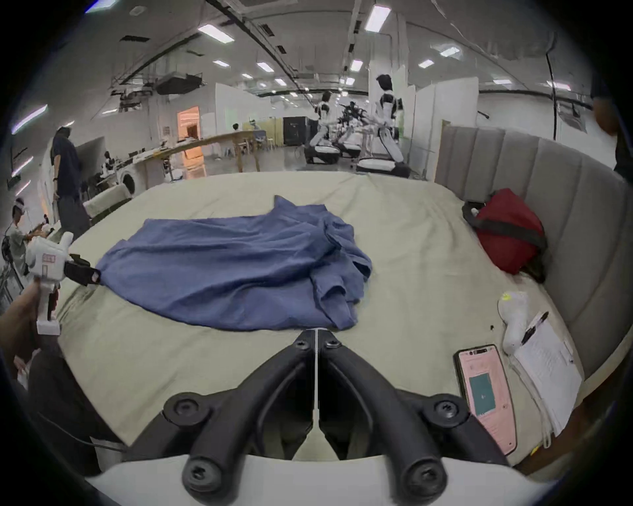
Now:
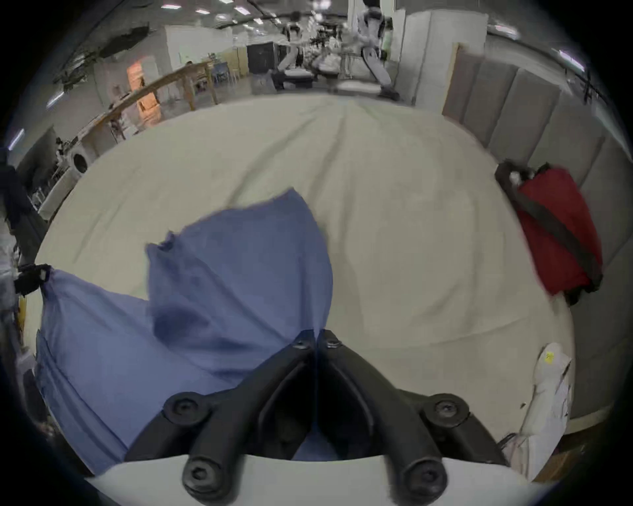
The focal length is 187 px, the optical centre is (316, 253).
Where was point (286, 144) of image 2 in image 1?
[323, 200]
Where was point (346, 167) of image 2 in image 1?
[355, 212]
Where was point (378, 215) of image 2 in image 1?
[370, 230]
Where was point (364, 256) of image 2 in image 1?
[361, 242]
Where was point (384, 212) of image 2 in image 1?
[373, 229]
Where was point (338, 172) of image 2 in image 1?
[351, 213]
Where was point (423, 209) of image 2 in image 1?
[396, 228]
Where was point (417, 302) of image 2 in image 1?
[386, 258]
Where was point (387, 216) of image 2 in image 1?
[374, 230]
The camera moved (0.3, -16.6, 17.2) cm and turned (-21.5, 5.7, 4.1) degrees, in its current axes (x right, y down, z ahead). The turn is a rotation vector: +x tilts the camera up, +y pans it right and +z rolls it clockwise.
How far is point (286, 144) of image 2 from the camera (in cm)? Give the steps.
Same point in image 1: (323, 200)
Lens distortion: too large to triangulate
Depth by eye ≈ 28.1 cm
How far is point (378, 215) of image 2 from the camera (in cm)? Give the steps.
Same point in image 1: (370, 230)
Lens distortion: small
Corrected for the turn = (370, 230) rotated by (21.5, -5.7, -4.1) degrees = (351, 149)
Disparity in y = 149 − 215 = -66 px
Pixels from centre = 149 − 253 = -104 px
Depth = (focal length × move down − pixels from centre × move ahead) / disparity = (187 × (-16.6) − (-104) × 17.2) / (-66) = (-3104.2 − (-1788.8)) / (-66) = -1315.4 / (-66) = 19.9 cm
